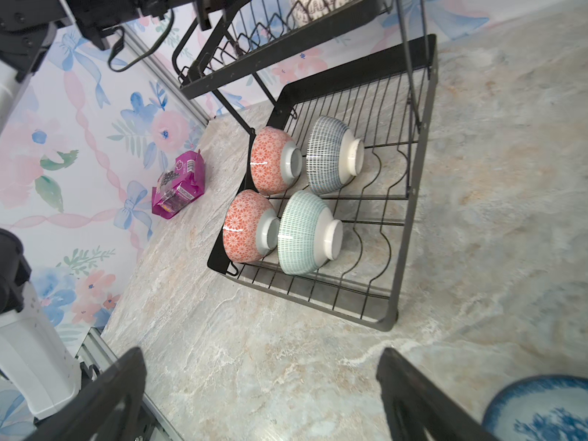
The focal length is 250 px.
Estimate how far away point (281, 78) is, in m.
0.65
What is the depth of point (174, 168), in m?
0.71
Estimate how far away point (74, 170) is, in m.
0.64
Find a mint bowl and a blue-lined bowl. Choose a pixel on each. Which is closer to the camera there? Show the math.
Mint bowl: at (304, 233), depth ~ 30.6 cm
Blue-lined bowl: at (331, 153), depth ~ 34.7 cm
Compare the depths: 30.6 < 34.7
Closer to the camera: mint bowl
